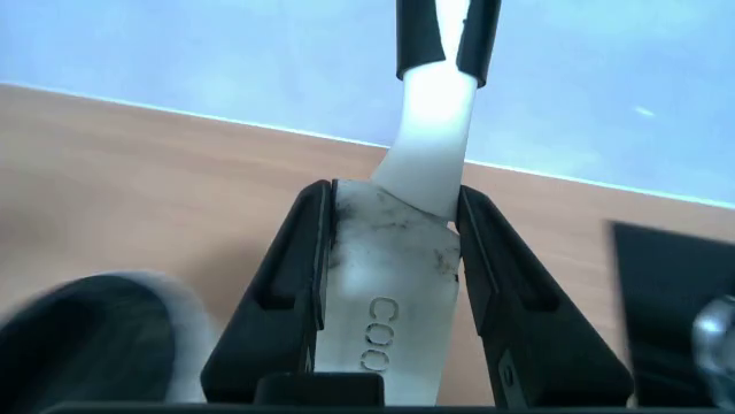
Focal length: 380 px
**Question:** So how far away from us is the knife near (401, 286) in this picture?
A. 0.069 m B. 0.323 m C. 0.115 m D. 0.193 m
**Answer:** C

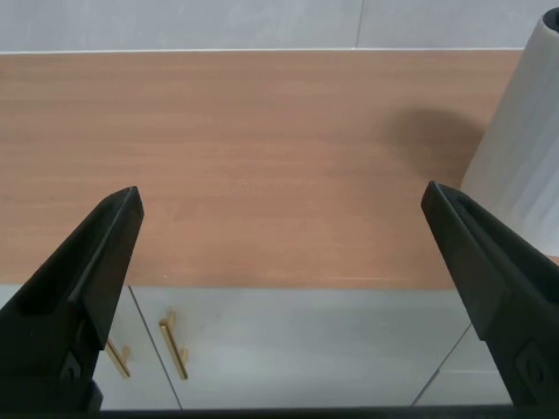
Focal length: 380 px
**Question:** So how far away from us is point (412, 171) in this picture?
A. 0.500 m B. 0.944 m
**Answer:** A

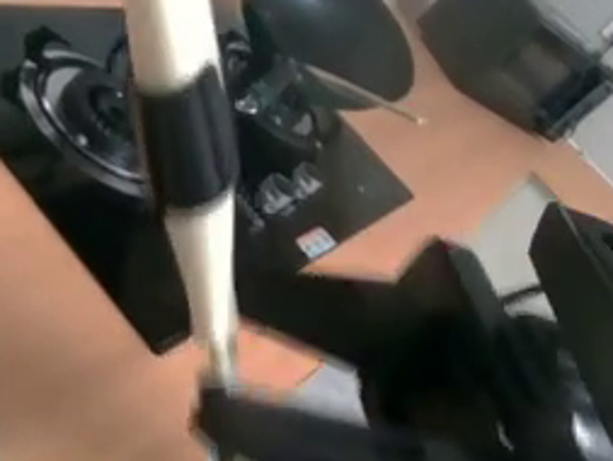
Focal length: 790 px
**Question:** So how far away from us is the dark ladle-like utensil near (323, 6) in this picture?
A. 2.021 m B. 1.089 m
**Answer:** B

